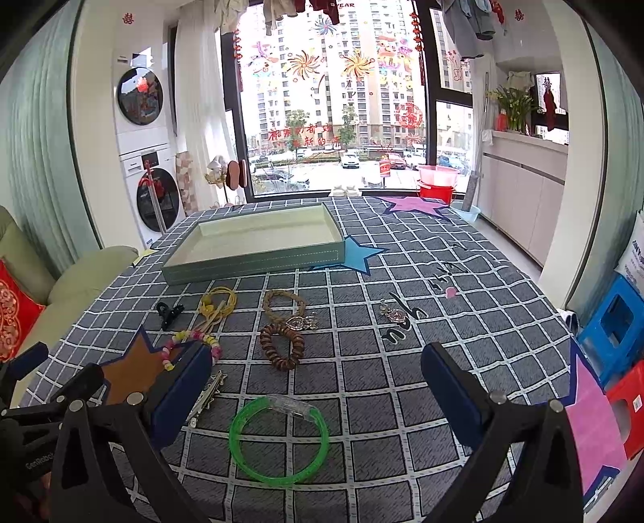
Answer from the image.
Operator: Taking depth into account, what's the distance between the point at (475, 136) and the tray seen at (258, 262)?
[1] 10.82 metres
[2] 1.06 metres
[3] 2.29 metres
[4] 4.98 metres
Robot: 3
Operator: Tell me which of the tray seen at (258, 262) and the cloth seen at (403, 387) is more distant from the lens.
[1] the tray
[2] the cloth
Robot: 1
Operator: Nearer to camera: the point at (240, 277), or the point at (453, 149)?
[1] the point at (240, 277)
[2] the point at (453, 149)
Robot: 1
